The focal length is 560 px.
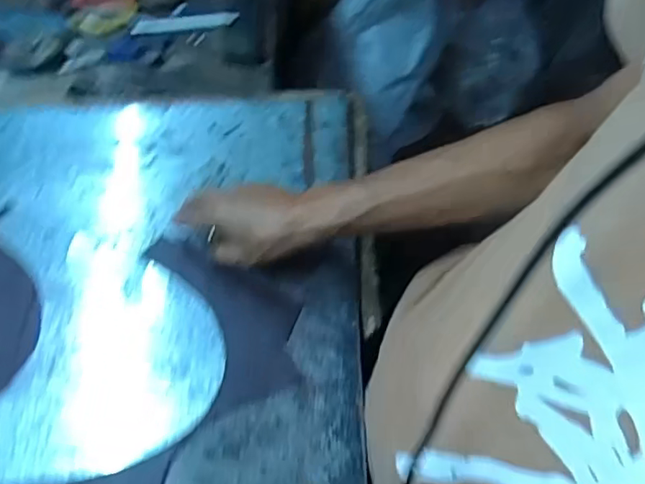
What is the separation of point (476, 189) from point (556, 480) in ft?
0.785

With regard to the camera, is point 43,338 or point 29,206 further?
point 29,206

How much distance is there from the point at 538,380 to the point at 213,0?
741 mm

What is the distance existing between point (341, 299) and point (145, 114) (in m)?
0.347

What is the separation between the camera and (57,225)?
0.604 m

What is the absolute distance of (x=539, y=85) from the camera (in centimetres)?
174.5

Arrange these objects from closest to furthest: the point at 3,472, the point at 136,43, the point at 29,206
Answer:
the point at 3,472 < the point at 29,206 < the point at 136,43

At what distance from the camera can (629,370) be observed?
0.229 m

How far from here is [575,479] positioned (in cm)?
25.4

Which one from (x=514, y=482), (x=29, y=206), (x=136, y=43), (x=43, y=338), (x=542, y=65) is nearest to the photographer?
(x=514, y=482)

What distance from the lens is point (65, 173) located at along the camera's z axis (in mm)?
620

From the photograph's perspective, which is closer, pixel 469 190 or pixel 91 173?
pixel 469 190

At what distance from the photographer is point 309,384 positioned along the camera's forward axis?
50.8 cm

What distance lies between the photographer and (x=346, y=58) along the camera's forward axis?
1331 mm

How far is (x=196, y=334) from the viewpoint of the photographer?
1.730 feet

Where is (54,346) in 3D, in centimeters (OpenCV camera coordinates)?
(-25.8, 10.0, 51.8)

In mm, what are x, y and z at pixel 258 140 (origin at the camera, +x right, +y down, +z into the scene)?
(-75, -117, 649)

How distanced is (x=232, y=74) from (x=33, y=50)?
261 mm

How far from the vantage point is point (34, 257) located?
562mm

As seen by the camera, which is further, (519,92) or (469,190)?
(519,92)

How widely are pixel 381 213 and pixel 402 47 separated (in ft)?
3.393

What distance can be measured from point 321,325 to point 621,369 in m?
0.328

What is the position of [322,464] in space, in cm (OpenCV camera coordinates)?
(0.0, 19.0, 47.1)
